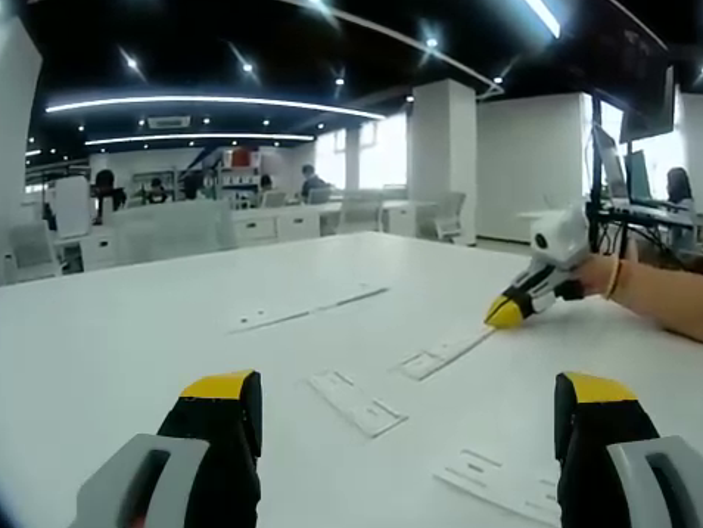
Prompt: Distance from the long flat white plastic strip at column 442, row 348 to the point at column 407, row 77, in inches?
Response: My estimate is 198.4 in.

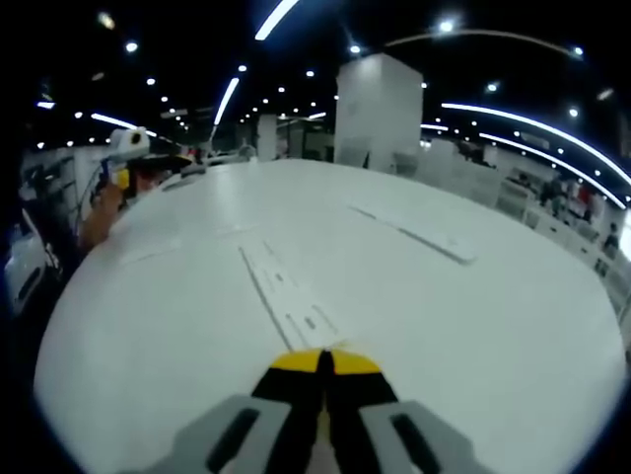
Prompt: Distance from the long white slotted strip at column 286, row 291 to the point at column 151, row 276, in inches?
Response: My estimate is 6.7 in.

